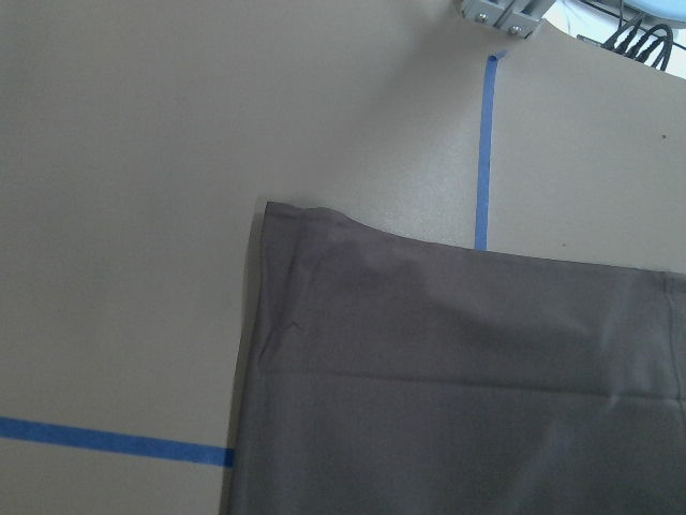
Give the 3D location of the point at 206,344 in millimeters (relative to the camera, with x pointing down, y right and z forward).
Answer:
(51, -83, 300)

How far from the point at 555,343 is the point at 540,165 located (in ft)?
0.480

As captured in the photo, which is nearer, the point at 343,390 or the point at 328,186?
the point at 343,390

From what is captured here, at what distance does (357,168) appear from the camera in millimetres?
363

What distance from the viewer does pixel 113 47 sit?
33.8cm

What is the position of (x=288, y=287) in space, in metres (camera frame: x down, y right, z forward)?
(0.017, -0.035, 0.324)

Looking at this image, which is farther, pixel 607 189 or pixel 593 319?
pixel 607 189

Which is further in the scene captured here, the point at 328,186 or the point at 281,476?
the point at 328,186

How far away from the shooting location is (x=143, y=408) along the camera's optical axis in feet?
0.922

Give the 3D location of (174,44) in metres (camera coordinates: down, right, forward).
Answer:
(-0.152, -0.119, 0.351)

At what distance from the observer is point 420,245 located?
0.360 m

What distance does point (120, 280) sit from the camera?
0.297m

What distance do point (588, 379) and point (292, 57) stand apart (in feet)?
1.066

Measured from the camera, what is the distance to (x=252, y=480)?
0.285 meters

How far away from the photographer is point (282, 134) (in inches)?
13.95

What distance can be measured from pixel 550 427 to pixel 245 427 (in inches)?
8.25

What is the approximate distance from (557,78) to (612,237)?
150mm

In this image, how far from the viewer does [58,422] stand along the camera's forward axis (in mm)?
268

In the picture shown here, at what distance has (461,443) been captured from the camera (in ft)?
1.071

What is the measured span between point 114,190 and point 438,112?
9.73 inches

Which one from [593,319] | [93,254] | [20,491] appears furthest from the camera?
[593,319]

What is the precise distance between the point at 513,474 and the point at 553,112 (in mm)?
297

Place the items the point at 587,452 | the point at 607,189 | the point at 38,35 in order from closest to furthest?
the point at 38,35 → the point at 587,452 → the point at 607,189
